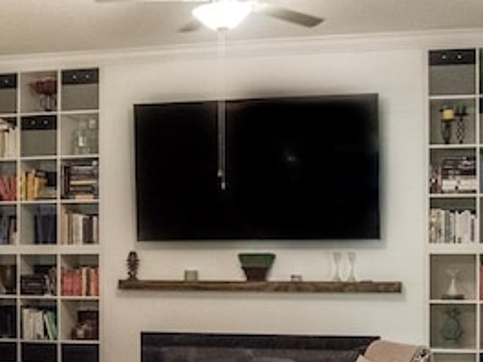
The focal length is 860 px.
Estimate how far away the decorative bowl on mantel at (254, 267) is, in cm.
631.6
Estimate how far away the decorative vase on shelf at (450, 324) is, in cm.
617.2
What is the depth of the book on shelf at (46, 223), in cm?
680.1
